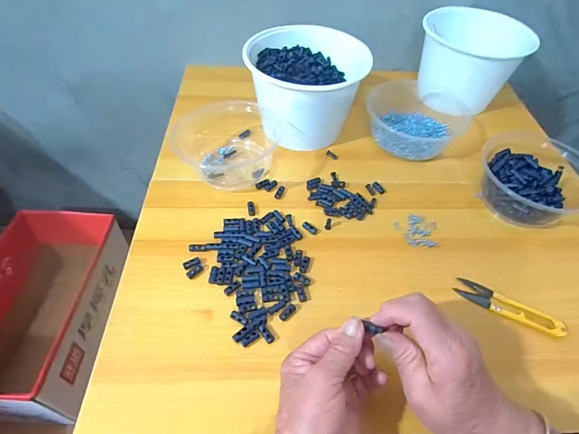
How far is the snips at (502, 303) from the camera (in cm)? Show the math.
Edges: (457, 280), (567, 331)
Actual size ≈ 12.4 cm
Size in the image = sqrt((567 - 457)^2 + (331 - 280)^2) = 121 px
Focal length ≈ 360 px
Depth = focal length * actual size / size in the image = 360 * 12.4 / 121 = 36.9 cm
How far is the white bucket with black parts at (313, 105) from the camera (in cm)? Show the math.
Edges: (242, 58), (372, 58)
Actual size ≈ 18.7 cm
Size in the image = 372 - 242 = 130 px
Depth = focal length * actual size / size in the image = 360 * 18.7 / 130 = 51.8 cm
